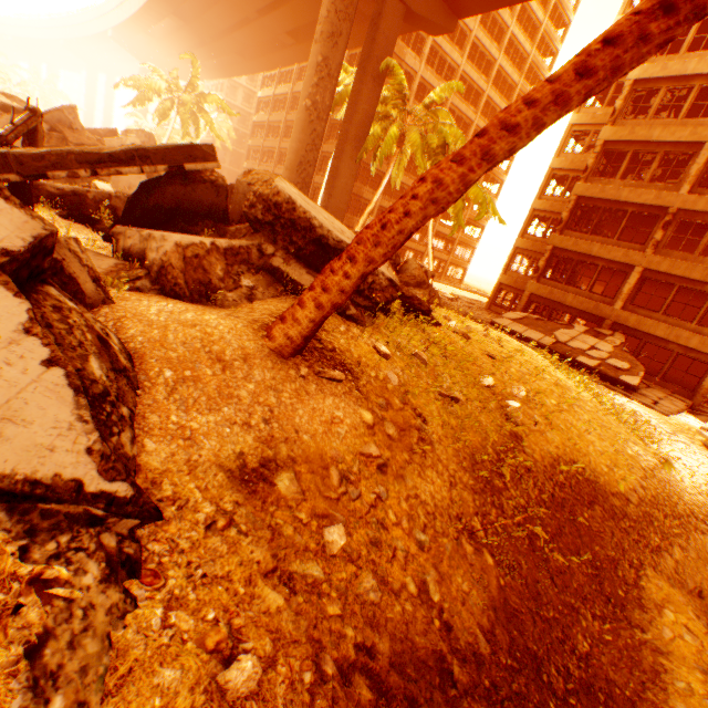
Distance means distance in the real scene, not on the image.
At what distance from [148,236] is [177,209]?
2.56m

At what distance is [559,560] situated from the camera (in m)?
5.95

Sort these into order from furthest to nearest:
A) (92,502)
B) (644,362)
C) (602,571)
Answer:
(644,362), (602,571), (92,502)

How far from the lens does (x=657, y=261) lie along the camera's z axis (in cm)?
1800

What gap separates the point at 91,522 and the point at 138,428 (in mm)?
905

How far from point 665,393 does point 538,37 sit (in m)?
44.7

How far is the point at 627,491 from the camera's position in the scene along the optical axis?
25.4 feet

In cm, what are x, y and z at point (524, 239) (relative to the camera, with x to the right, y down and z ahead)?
(1358, -910, 2812)

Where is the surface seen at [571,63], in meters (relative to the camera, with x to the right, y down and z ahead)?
(1.59, -2.12, 2.58)

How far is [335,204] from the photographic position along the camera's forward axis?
856 inches

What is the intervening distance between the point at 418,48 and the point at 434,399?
43.7 metres

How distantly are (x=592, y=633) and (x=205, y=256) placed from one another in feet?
26.7

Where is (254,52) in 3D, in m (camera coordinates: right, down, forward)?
(-10.52, -32.04, 37.62)

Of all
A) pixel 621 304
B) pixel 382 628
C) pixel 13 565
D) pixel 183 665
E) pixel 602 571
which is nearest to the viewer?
pixel 13 565

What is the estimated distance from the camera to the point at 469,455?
5660mm

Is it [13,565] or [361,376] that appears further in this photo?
[361,376]

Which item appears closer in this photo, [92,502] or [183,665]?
[183,665]

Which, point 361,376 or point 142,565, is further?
point 361,376

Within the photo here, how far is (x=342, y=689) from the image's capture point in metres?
2.45

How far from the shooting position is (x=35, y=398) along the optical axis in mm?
2070

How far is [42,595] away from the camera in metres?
1.68

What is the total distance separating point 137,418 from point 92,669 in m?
1.66

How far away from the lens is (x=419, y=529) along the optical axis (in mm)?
4070
